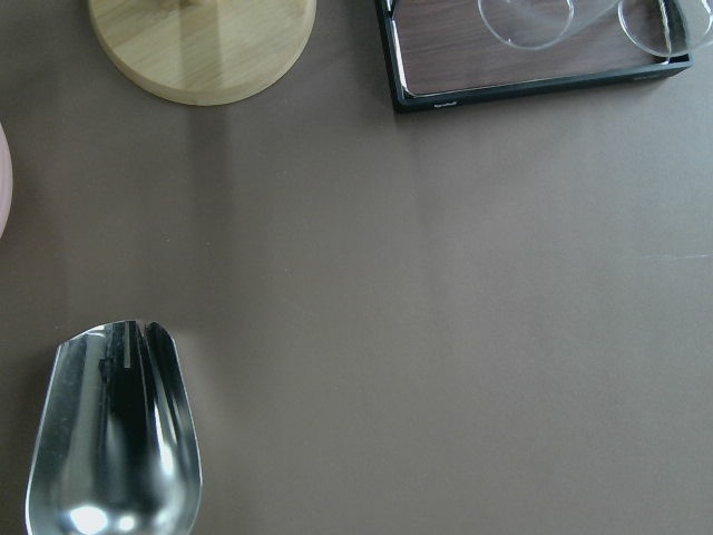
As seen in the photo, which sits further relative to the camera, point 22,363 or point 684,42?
point 684,42

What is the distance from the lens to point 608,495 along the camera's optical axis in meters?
0.346

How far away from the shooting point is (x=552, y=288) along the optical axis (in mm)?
353

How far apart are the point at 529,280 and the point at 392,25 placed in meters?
0.198

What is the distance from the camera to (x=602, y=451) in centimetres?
34.8

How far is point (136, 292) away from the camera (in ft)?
1.095

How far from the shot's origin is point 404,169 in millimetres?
352

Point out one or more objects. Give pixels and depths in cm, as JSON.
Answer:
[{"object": "scoop", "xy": [111, 435], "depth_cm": 30.1}]

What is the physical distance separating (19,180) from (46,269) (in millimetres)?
61

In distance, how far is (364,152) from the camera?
35.1 centimetres

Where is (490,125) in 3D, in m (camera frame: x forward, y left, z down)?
(0.358, -0.092, -0.098)

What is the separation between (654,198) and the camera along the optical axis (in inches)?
14.28

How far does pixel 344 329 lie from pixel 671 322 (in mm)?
227

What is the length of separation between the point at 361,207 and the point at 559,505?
239 millimetres

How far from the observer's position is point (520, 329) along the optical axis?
35.0 centimetres

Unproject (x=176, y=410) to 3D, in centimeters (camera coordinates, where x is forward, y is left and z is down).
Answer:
(31.1, 11.0, 8.8)

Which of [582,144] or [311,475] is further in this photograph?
[582,144]
